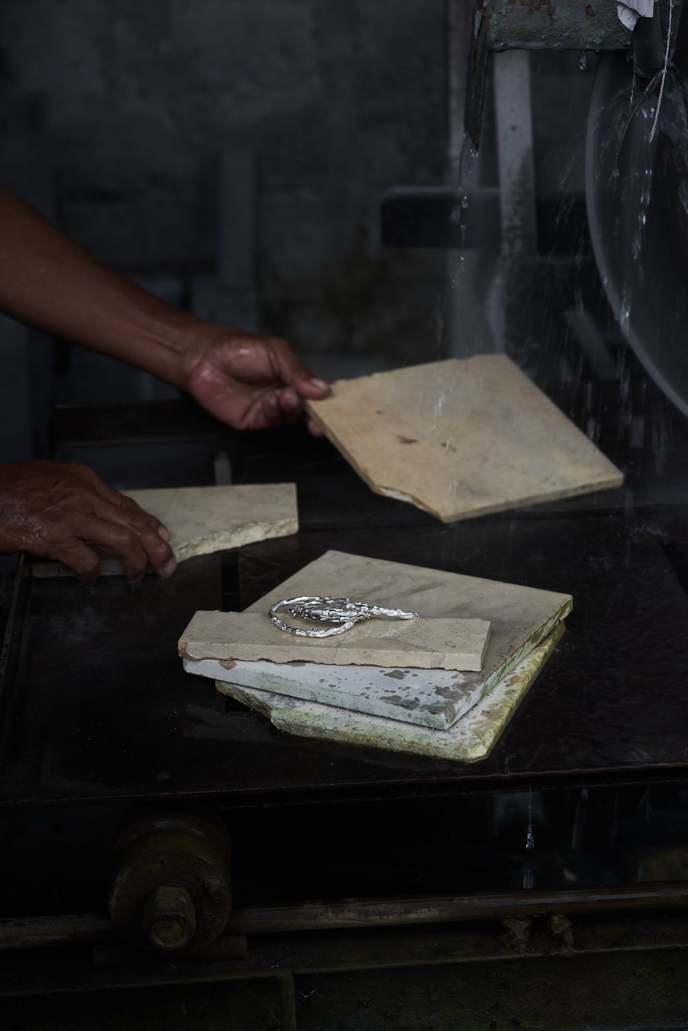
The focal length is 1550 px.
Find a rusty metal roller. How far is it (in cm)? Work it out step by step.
Location: (170, 879)
Edges: (163, 952), (179, 811)
Size in the image = √((179 - 163)² + (952 - 811)²) = 142 px
Physical size ≈ 7.6 cm
Distance = focal length × physical size / size in the image = 1550 × 7.6 / 142 = 83.0 cm
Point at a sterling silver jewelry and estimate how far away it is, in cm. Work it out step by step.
Location: (332, 614)
Edges: (269, 614), (417, 612)
Size in the image = √((417 - 269)² + (614 - 612)²) = 148 px
Physical size ≈ 9.0 cm
Distance = focal length × physical size / size in the image = 1550 × 9.0 / 148 = 94.3 cm
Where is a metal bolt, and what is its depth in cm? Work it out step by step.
Location: (169, 917)
Edges: (169, 885), (170, 949)
Size in the image = √((170 - 169)² + (949 - 885)²) = 64 px
Physical size ≈ 3.4 cm
Distance = focal length × physical size / size in the image = 1550 × 3.4 / 64 = 82.3 cm
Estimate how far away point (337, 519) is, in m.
1.182
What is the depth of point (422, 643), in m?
0.903
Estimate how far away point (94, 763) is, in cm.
86.9
